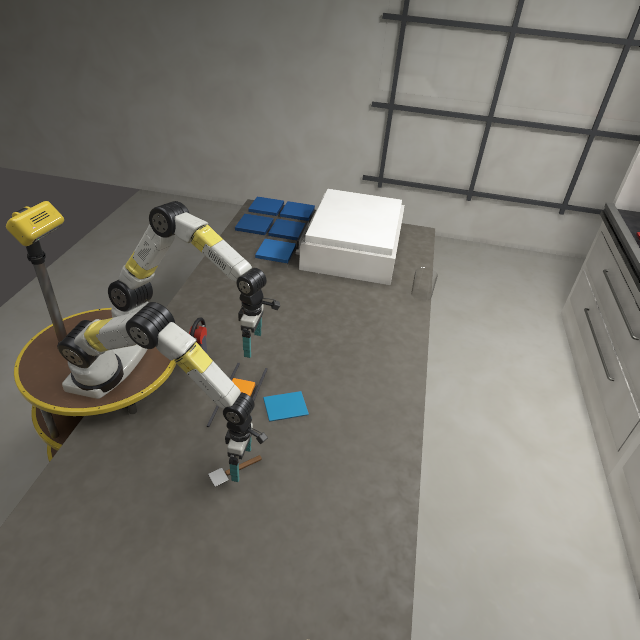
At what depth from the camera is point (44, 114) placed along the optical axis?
480.5 centimetres

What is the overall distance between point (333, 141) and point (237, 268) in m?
3.14

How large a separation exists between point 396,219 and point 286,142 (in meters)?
2.14

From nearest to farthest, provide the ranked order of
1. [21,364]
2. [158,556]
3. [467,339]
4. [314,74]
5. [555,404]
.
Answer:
1. [158,556]
2. [21,364]
3. [555,404]
4. [467,339]
5. [314,74]

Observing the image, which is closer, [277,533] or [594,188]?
[277,533]

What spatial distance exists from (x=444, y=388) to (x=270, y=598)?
2042 mm

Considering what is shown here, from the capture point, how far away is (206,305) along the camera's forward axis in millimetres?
2373

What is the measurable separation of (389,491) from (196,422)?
0.72m

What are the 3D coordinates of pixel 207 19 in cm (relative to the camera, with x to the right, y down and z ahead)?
(-88.7, -236.9, 402.4)

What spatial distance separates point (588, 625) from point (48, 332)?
8.269 feet

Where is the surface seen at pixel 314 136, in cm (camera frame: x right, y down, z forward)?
(-4.8, -158.5, 440.9)

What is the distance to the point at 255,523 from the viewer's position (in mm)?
1547

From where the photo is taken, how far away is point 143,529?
4.949 feet

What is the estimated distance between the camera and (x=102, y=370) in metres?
1.73

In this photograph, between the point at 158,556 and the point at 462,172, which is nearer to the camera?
the point at 158,556

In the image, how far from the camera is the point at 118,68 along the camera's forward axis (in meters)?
4.40

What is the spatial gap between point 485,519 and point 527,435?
0.66m

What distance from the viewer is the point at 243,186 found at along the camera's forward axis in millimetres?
4834

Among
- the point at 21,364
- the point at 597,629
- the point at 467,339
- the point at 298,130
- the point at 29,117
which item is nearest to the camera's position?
the point at 21,364

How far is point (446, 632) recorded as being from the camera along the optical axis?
6.834 ft

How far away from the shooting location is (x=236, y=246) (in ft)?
9.20

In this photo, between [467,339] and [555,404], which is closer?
[555,404]

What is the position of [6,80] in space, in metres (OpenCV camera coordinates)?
(-2.873, -2.195, 4.677)
